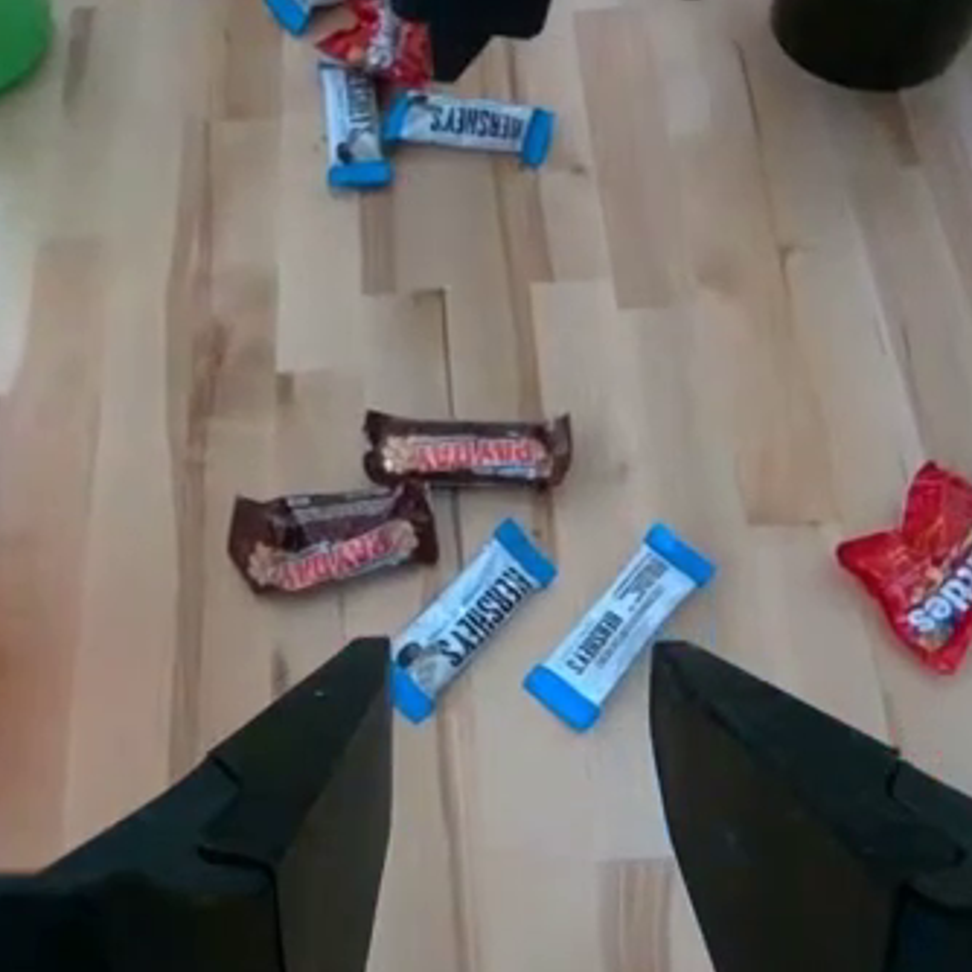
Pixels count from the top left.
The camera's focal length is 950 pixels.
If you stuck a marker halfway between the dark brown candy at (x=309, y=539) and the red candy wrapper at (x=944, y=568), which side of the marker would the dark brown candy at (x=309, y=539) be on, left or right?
left
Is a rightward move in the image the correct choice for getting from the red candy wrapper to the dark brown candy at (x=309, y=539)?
no
